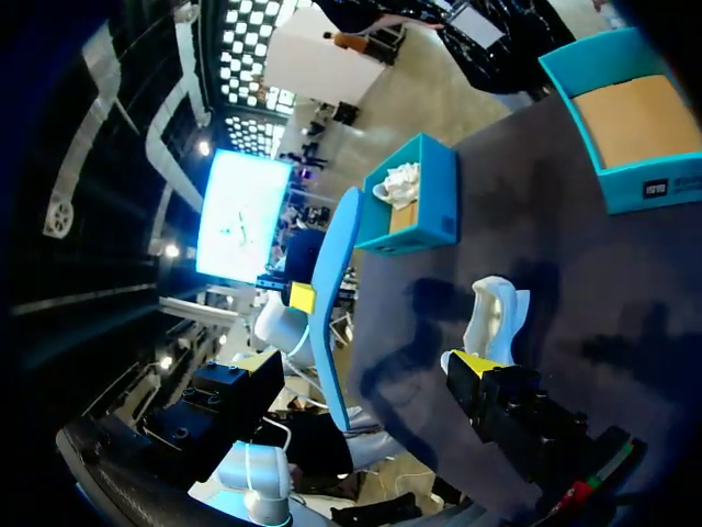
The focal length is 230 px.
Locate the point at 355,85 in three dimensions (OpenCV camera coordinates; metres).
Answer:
(-0.264, -4.617, 4.414)

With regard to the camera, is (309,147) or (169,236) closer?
(169,236)

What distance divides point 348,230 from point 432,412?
0.569 meters

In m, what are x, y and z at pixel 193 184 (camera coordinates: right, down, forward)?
(-5.123, -2.519, 5.092)

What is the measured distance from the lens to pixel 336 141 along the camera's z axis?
575.2 cm

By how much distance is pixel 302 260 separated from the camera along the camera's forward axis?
313 millimetres

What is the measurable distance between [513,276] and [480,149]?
369 millimetres

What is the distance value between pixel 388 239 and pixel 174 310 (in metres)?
7.117

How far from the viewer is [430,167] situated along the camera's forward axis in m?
0.556

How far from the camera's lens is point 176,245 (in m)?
4.879

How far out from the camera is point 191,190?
16.552 feet

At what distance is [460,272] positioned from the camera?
1.828 ft

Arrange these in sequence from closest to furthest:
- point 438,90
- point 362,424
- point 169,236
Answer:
1. point 362,424
2. point 438,90
3. point 169,236

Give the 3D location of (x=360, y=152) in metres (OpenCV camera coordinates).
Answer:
(-0.116, -2.227, 3.970)

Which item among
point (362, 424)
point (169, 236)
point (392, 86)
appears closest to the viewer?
point (362, 424)

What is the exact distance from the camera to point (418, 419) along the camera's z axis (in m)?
0.560

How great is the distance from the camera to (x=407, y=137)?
2507 mm

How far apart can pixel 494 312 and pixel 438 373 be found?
24.7 cm

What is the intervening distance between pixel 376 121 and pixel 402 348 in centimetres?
409.2

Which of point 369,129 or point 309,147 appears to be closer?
point 369,129

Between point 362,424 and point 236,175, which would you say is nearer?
point 362,424

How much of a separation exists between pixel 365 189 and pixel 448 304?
1.809 feet

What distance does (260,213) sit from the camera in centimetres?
163.1
